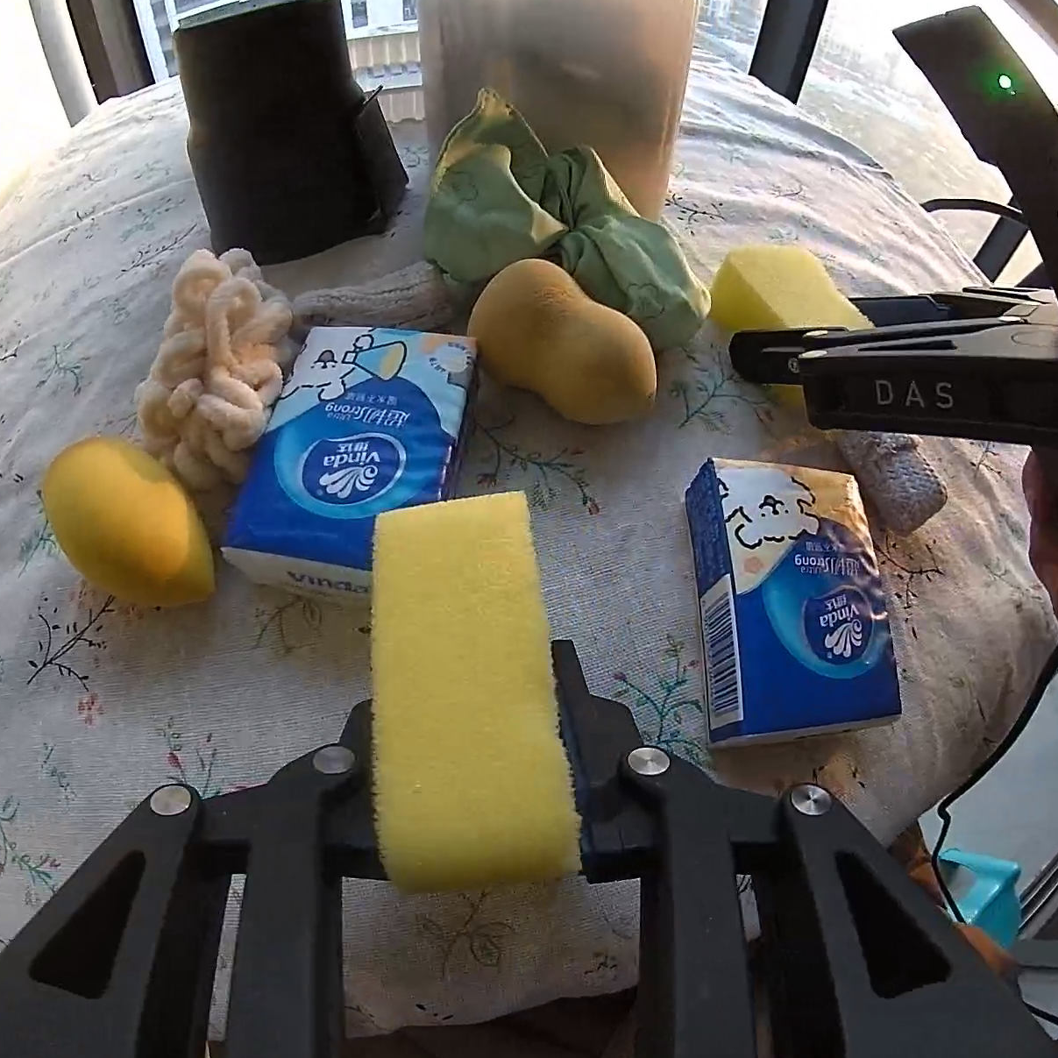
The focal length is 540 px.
Of the statements the yellow sponge block located at column 465, row 662 is nearer or the tan pear-shaped sponge located at column 562, row 337 is nearer, regarding closeness to the lens, which one holds?

The yellow sponge block is nearer.

If this camera image were flipped horizontally twice, which side of the yellow sponge block located at column 465, row 662 would the yellow egg-shaped sponge located at column 128, row 521 be on: right or left?

Left.

Within the frame, could more equal-width items be lined up side by side to the left of the yellow egg-shaped sponge located at column 128, row 521 than to its right?

No.

Suppose we store range-from-camera for the yellow sponge block located at column 465, row 662 and the tan pear-shaped sponge located at column 562, row 337. Which gets the minimum of the two ranges, the yellow sponge block located at column 465, row 662 or the tan pear-shaped sponge located at column 562, row 337?

The yellow sponge block.

